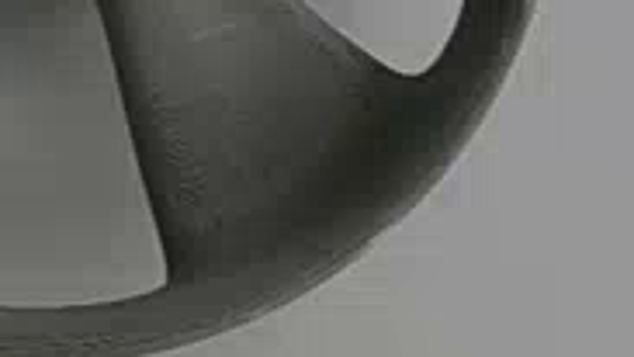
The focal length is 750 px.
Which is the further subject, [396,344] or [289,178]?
[396,344]

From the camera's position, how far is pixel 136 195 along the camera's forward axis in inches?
11.16

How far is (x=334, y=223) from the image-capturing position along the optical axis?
0.676 ft

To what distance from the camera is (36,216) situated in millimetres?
274

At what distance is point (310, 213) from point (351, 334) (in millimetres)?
106

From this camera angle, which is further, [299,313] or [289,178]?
[299,313]

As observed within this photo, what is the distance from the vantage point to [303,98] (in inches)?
8.48

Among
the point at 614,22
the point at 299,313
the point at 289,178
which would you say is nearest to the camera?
the point at 289,178

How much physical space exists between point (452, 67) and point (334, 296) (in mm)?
110

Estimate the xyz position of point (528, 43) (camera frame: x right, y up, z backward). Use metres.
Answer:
(0.082, 0.053, -0.324)

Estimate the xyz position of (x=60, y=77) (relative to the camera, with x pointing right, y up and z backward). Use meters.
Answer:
(-0.098, 0.039, -0.279)

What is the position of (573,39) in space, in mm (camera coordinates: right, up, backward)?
(101, 55, -328)

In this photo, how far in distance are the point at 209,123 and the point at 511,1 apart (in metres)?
0.092

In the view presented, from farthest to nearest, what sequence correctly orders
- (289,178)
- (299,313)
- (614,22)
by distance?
(614,22) > (299,313) > (289,178)

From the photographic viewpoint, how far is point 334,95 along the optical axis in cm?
21.9

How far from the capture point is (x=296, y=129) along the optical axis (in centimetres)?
21.4

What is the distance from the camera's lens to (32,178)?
275mm

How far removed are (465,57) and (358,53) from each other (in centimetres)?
3.0

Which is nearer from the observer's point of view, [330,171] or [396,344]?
[330,171]

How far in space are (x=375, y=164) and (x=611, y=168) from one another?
15.3 cm

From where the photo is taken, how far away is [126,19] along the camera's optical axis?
0.636 feet

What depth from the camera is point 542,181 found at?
32.2 centimetres

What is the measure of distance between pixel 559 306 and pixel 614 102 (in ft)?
0.282
